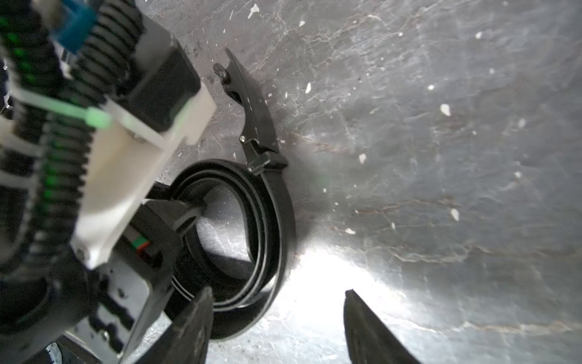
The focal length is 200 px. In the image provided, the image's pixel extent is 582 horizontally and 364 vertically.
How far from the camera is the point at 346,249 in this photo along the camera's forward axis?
0.14 meters

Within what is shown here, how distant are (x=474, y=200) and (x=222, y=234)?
0.18 metres

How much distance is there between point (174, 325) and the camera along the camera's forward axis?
0.07m

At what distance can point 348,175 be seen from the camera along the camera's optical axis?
0.462ft

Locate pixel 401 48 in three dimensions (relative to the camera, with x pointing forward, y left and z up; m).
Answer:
(0.126, -0.074, 0.077)

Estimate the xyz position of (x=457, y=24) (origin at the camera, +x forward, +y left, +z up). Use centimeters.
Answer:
(11.5, -9.9, 8.3)

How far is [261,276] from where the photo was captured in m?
0.13

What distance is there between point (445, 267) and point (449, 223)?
0.03m

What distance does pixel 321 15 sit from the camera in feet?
0.48

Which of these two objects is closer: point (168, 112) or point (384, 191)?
point (168, 112)

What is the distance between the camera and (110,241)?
8.8 centimetres

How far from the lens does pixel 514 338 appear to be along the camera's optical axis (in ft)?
0.36

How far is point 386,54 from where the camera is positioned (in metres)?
0.13

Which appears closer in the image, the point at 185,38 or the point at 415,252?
the point at 415,252

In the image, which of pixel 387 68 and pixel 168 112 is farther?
pixel 387 68

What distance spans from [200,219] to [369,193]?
5.96 inches

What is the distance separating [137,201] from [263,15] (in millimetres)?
160
